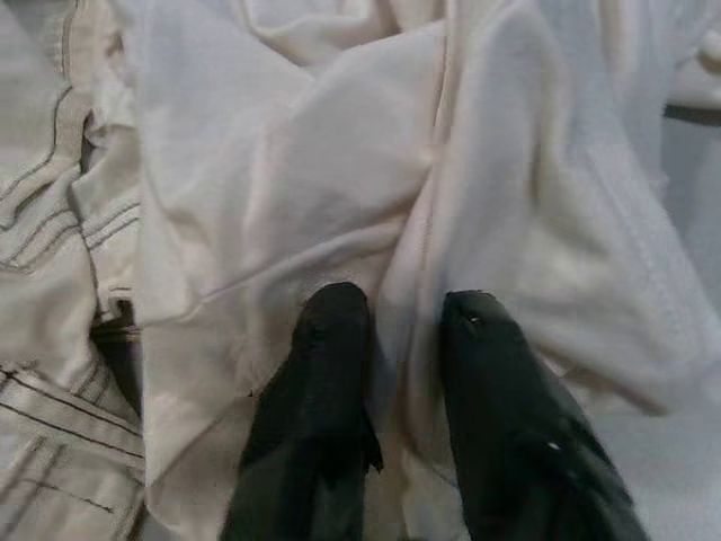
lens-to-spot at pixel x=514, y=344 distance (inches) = 2.9
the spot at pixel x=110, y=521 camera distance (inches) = 5.3
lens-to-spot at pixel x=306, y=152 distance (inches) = 3.7
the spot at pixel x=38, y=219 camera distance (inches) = 5.9
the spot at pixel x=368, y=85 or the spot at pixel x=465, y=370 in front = spot at pixel x=465, y=370
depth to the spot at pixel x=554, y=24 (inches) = 3.7
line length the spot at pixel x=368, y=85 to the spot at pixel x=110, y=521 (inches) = 5.6
